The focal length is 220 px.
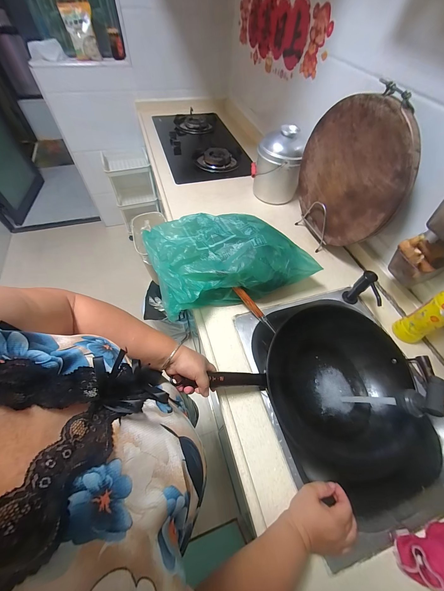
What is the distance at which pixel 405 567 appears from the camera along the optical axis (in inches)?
14.34

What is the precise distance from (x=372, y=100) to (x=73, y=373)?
80.4 centimetres

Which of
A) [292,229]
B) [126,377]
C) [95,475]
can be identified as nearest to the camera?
[95,475]

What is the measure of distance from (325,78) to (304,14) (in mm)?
293

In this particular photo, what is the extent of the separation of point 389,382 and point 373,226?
41.0cm

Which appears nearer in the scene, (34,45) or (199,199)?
(199,199)

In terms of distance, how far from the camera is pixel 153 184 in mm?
1785

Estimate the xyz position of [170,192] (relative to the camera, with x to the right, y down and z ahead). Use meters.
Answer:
(-0.246, -0.489, 1.060)

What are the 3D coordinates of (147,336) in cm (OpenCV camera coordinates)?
(-13.6, 7.4, 41.1)

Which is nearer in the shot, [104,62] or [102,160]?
[104,62]

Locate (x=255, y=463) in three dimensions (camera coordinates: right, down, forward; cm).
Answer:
(6.5, 33.3, 44.4)

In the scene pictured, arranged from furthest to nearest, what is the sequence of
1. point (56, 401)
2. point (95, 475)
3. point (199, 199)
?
point (199, 199) > point (56, 401) > point (95, 475)

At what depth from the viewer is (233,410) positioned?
1.623ft

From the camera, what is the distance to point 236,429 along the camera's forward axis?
474 mm

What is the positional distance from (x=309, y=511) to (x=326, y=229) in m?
0.718

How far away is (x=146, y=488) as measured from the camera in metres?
0.203

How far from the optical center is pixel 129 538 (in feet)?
0.513

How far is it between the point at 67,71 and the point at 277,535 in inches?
90.46

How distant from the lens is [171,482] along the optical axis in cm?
22.8

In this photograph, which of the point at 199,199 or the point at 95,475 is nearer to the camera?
the point at 95,475

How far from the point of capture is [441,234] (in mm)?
474

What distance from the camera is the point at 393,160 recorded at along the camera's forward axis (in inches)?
20.10

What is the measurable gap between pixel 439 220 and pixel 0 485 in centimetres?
73.1
